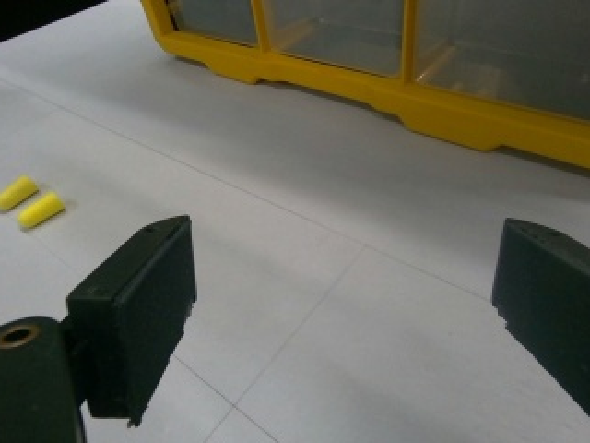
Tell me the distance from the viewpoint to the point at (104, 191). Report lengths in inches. about 10.3 inches
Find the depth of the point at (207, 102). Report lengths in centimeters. about 32.6 centimeters
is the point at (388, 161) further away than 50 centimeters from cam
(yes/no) no
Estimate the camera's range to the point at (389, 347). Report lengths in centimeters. about 16.4 centimeters
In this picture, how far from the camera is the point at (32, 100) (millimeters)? about 367 millimeters
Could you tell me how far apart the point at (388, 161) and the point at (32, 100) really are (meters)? about 0.326 meters
